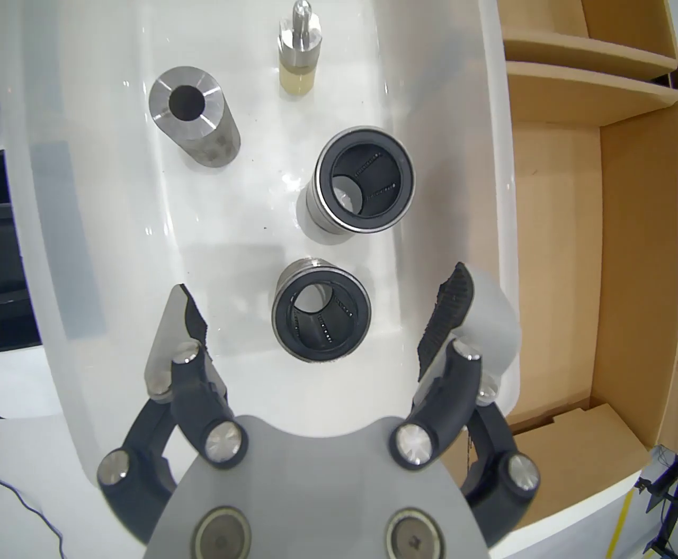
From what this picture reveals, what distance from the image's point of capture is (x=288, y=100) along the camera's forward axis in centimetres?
18.0

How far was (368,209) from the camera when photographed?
0.171 m

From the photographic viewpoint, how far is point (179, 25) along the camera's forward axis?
0.164 metres

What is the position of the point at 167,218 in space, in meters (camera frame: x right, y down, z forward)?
(-0.116, -0.036, 0.178)

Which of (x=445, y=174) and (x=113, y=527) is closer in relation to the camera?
(x=445, y=174)

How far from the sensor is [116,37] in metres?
0.157

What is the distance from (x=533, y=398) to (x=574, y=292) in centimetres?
11.4

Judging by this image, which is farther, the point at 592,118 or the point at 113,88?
the point at 592,118

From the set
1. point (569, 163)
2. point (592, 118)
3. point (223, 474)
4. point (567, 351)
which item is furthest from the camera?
point (567, 351)

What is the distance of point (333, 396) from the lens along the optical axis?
21.2 centimetres

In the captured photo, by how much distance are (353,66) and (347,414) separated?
0.276 metres

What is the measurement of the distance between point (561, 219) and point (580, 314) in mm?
99

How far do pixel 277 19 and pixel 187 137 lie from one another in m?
0.124

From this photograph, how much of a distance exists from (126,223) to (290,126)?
5.24 inches

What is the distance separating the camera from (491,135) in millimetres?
101

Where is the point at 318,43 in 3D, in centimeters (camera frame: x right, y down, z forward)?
(-0.7, -12.6, 13.7)

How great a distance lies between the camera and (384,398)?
8.58 inches

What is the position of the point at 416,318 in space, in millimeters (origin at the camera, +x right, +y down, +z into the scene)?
(65, 38, 194)

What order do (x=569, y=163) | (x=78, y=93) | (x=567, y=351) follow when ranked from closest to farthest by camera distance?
(x=78, y=93) → (x=569, y=163) → (x=567, y=351)

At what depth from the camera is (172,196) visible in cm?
17.7

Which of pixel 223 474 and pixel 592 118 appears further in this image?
pixel 592 118

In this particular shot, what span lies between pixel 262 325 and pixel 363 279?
86 mm

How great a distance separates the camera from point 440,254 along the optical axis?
15.0 centimetres
